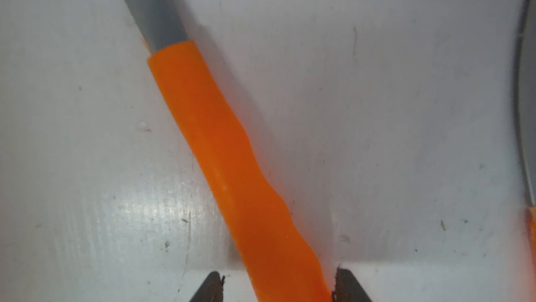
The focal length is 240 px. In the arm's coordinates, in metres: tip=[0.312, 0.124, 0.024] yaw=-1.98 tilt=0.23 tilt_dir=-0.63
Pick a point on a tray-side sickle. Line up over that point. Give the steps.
Tray-side sickle: pixel (230, 159)
Spot straight below the gripper: (265, 281)
Gap right in the picture ≈ -0.012 m
Gap up in the picture ≈ 0.046 m
Picture right, in the arm's axes = (cos(yaw), sin(yaw)) = (cos(-1.98), sin(-1.98)) = (-0.398, -0.917)
Picture up, in the arm's axes = (-sin(yaw), cos(yaw)) = (0.917, -0.398)
Move = gap right × picture right + gap up × picture up = -0.012 × (-0.398, -0.917) + 0.046 × (0.917, -0.398) = (0.047, -0.007) m
Target = tip + move = (0.312, 0.124) + (0.047, -0.007) = (0.359, 0.117) m
Distance to move = √(0.047² + (-0.007)²) = 0.048 m
Lined up before moving (within 0.02 m)? 0.048 ≥ 0.02, so no
